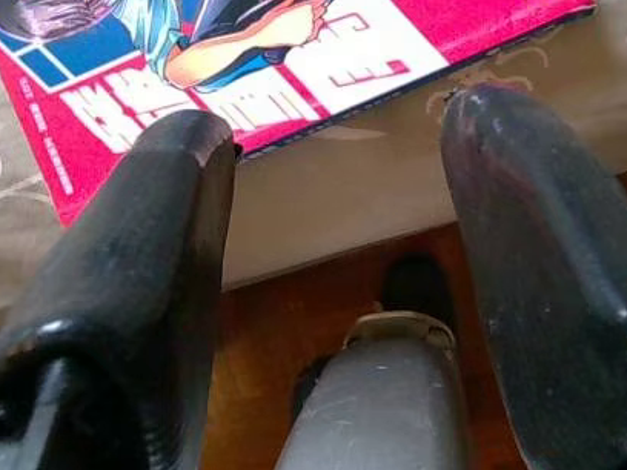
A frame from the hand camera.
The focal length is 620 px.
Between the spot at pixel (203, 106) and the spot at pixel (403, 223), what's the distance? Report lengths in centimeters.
9cm

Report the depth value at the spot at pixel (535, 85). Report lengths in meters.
0.21m

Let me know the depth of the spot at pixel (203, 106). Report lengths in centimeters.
22cm

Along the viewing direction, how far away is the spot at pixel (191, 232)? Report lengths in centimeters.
7cm

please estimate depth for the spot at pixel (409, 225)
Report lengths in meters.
0.25m

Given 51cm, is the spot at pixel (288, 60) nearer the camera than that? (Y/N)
Y

